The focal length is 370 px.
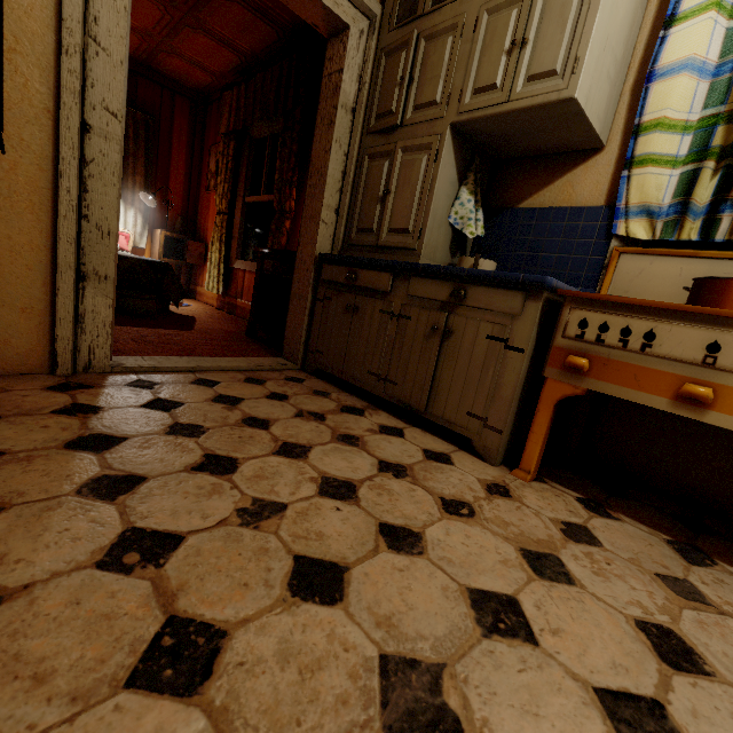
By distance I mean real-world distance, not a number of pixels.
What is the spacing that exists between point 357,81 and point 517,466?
8.02ft

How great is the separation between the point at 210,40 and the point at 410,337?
4.43 m

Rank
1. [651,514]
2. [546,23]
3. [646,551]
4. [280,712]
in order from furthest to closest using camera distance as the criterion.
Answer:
[546,23], [651,514], [646,551], [280,712]

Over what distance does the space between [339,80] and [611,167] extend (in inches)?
64.3

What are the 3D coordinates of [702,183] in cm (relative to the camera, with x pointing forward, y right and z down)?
(156, 143, -78)

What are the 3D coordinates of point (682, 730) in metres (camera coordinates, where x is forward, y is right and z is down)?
(0.63, 0.55, 0.63)

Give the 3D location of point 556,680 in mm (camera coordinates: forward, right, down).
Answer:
(678, 351, 582)

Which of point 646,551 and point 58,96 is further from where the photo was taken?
point 58,96

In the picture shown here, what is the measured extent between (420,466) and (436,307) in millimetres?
774

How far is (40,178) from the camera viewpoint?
4.82 feet

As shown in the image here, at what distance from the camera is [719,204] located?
58.2 inches

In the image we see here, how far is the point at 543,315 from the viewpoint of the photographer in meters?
1.50

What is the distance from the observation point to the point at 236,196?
4.71 metres

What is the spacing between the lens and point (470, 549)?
1.01m

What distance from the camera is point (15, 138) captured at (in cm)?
139

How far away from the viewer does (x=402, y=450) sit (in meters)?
1.57

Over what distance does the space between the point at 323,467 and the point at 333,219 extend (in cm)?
178

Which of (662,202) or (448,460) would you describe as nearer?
(448,460)

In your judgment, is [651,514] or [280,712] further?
[651,514]

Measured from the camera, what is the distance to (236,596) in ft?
2.37

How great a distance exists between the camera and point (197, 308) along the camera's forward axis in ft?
15.5

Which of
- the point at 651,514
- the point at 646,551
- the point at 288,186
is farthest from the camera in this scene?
the point at 288,186

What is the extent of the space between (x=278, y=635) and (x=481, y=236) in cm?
226
